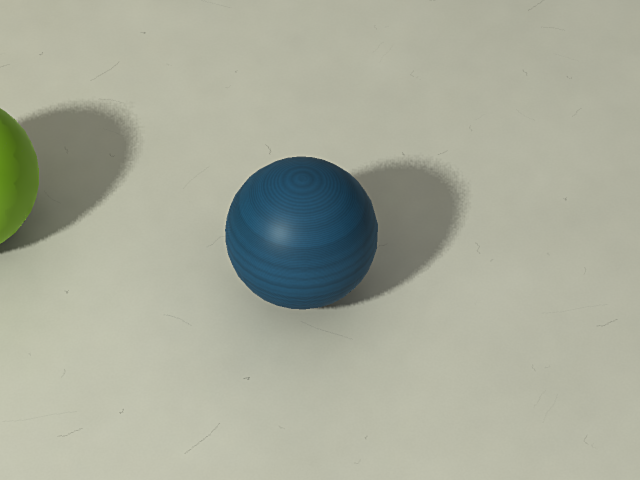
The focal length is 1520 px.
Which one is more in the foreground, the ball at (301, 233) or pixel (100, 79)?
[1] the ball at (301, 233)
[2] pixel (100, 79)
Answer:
[1] the ball at (301, 233)
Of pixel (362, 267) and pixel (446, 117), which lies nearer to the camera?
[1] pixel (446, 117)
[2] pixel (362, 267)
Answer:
[2] pixel (362, 267)
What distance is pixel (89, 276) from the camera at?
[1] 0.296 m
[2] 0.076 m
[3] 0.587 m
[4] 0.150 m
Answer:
[3] 0.587 m
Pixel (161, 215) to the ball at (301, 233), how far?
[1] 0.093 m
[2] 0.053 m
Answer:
[1] 0.093 m
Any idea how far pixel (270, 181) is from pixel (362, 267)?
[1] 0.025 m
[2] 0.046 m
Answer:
[2] 0.046 m
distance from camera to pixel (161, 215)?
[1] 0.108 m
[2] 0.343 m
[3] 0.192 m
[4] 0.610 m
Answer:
[4] 0.610 m
